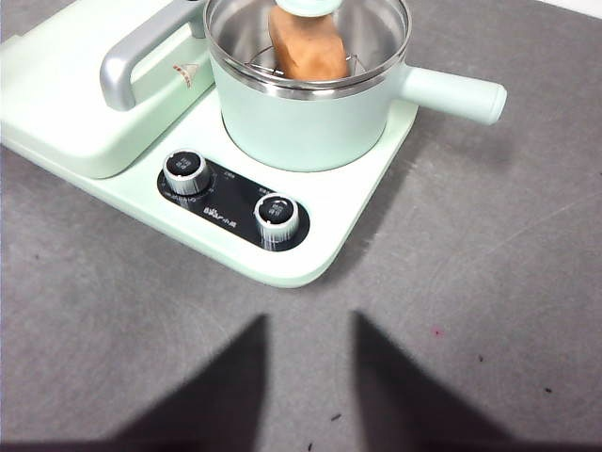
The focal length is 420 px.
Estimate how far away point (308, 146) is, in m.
0.332
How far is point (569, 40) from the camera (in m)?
0.559
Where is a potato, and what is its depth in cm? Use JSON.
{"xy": [307, 49], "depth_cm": 32.6}
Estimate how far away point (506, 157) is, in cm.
44.8
